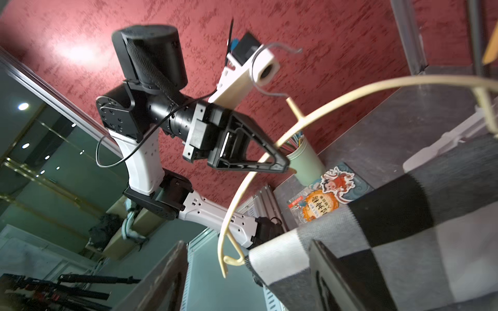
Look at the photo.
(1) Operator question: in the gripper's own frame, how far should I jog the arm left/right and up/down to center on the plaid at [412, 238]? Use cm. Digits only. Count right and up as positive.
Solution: 16, -6
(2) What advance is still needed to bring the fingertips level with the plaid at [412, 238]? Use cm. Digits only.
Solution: 6
